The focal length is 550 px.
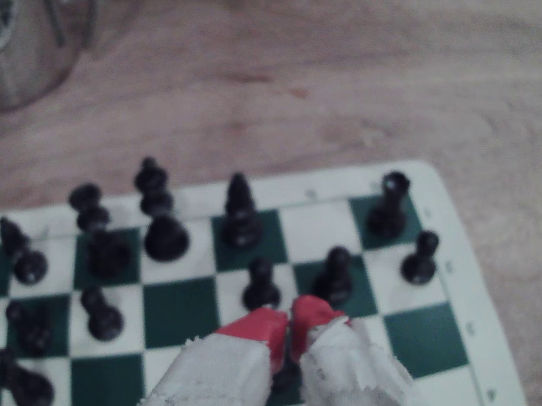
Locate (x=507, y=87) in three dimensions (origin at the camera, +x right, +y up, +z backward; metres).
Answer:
(0.180, 0.087, -0.368)

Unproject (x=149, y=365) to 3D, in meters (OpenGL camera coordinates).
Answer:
(-0.055, -0.075, -0.236)

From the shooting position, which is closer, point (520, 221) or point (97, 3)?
point (520, 221)

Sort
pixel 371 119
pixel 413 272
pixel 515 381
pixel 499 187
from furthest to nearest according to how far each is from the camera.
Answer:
pixel 371 119 → pixel 499 187 → pixel 413 272 → pixel 515 381

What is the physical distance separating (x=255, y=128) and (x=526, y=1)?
345 mm

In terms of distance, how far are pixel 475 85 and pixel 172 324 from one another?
0.887 ft

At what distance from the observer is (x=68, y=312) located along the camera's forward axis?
0.831ft

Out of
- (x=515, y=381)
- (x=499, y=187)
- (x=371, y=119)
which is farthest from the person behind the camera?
(x=371, y=119)

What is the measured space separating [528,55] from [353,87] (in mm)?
175

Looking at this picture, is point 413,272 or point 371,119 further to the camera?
point 371,119

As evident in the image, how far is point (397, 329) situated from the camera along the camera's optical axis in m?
0.24

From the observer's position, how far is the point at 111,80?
1.248 ft

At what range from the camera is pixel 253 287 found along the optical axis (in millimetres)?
249

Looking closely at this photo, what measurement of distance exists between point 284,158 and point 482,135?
5.24 inches

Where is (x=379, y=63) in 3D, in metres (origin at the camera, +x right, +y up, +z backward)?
(0.080, 0.102, -0.384)

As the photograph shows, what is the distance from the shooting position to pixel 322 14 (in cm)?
43.3

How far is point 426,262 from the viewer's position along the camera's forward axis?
0.26 m

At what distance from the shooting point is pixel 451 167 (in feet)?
1.03

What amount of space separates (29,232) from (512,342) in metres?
0.27

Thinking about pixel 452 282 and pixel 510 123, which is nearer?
pixel 452 282

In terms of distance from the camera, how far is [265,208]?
11.68 inches

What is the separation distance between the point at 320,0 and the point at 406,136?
183mm

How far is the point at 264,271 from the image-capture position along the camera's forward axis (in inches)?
9.26
